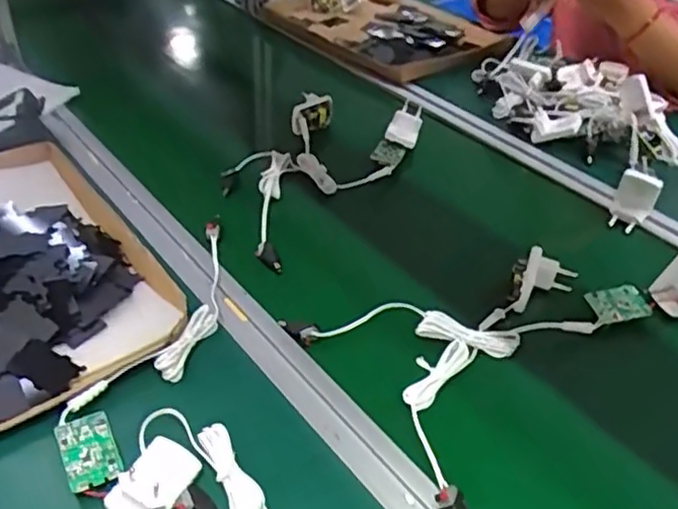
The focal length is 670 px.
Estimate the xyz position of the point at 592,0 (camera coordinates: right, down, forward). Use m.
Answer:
(0.349, -0.350, 0.926)

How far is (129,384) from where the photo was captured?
1.706 feet

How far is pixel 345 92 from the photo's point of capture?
980 mm

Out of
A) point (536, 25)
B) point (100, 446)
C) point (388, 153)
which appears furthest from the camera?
point (536, 25)

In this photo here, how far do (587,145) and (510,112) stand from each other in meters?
0.12

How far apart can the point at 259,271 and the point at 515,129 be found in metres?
0.46

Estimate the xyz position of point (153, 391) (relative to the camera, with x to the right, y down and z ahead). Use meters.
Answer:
(-0.142, 0.105, 0.516)

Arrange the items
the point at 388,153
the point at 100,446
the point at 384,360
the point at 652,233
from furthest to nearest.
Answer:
the point at 388,153 → the point at 652,233 → the point at 384,360 → the point at 100,446

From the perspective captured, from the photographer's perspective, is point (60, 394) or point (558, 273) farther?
point (558, 273)

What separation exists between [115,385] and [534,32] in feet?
2.77

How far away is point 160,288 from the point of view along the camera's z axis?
0.60m

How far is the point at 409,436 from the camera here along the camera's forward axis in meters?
0.53

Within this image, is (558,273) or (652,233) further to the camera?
(652,233)

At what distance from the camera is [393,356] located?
566 millimetres

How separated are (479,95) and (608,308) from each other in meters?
0.50

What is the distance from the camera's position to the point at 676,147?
0.84 metres

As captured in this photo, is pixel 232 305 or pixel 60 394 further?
pixel 232 305

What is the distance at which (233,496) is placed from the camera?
44.8 centimetres

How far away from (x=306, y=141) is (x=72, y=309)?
39.2 centimetres

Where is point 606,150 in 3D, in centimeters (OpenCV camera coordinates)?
(34.5, -13.4, 86.7)

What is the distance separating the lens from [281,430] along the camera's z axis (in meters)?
0.50

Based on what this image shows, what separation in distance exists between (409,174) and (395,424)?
0.38m

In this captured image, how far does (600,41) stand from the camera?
1.13 metres
